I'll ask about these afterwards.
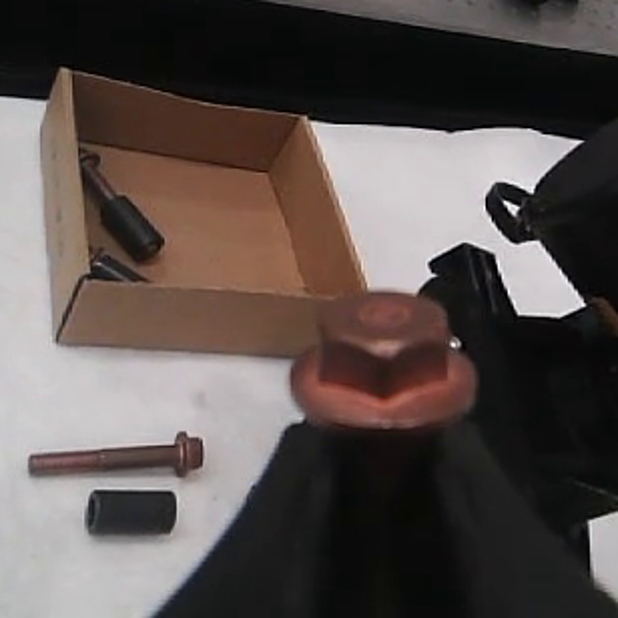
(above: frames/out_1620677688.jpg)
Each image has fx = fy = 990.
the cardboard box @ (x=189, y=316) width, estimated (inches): 6.2
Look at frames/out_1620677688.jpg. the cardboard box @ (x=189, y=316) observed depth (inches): 18.5
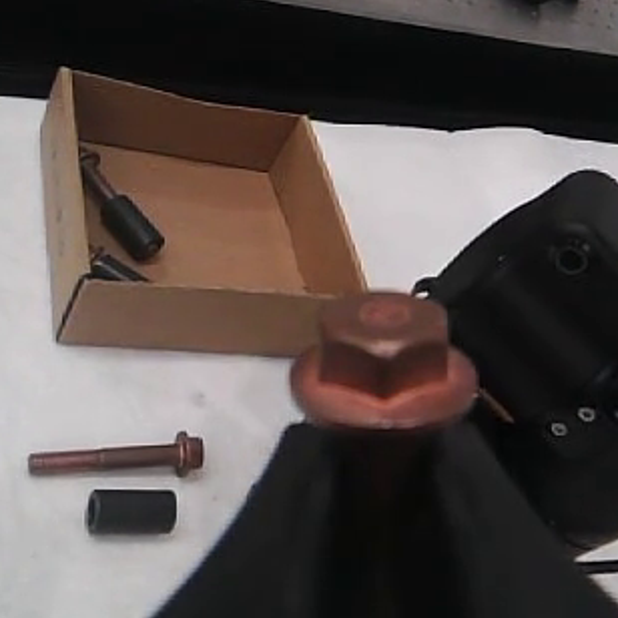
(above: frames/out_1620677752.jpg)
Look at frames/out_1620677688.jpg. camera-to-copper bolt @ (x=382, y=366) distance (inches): 3.9
